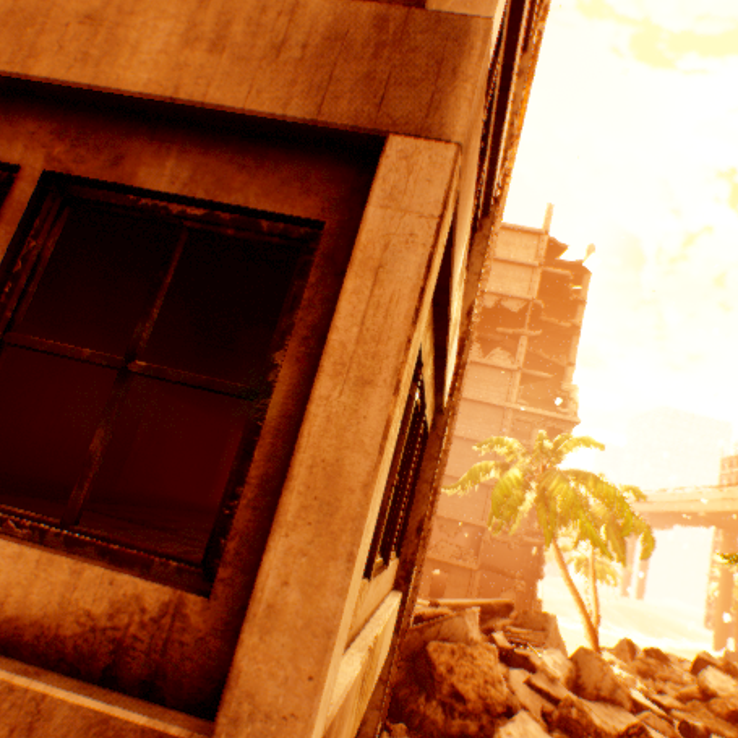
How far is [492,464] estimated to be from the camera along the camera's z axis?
25395mm

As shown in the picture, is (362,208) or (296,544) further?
(362,208)

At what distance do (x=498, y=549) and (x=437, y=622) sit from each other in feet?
121

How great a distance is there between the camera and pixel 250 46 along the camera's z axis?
8.09ft

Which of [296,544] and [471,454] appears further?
[471,454]

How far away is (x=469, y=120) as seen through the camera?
2.26 m

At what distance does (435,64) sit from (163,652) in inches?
102

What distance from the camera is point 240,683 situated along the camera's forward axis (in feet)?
5.46

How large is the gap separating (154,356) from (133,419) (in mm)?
3829

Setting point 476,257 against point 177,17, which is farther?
point 476,257

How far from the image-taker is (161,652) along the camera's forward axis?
1844 millimetres

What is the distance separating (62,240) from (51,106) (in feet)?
9.74

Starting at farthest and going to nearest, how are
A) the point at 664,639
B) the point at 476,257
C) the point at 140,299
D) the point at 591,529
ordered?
1. the point at 664,639
2. the point at 591,529
3. the point at 476,257
4. the point at 140,299

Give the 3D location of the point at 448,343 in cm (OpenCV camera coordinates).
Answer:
(68, -21, 438)

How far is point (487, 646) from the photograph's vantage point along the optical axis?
39.0 ft

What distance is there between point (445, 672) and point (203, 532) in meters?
6.81

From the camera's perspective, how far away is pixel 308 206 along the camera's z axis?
91.8 inches

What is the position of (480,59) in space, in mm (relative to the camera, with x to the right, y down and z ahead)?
(489, -1325, 2291)

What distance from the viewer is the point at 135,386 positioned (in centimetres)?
1305

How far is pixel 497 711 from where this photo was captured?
10657 mm

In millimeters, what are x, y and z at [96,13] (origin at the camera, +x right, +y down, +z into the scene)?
(-1275, -1665, 2638)

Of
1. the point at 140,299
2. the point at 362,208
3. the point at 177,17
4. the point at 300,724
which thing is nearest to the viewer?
the point at 300,724

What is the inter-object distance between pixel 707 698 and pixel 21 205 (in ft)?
84.7
